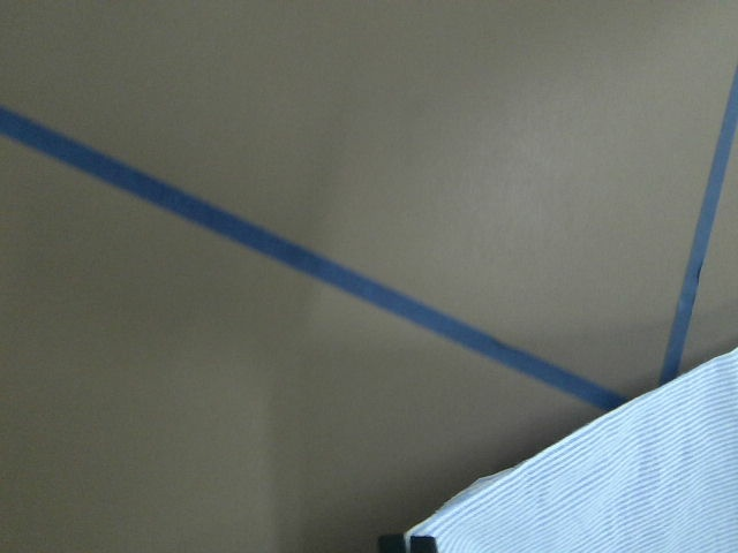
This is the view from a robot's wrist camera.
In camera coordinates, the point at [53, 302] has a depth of 20.2 cm.
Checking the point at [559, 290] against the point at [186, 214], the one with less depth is the point at [186, 214].
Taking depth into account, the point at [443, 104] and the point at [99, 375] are 18.7 cm apart.
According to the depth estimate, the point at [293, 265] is 22.5 cm from the camera.
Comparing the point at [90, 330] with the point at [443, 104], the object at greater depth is the point at [443, 104].
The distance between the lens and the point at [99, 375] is 20.3 cm.
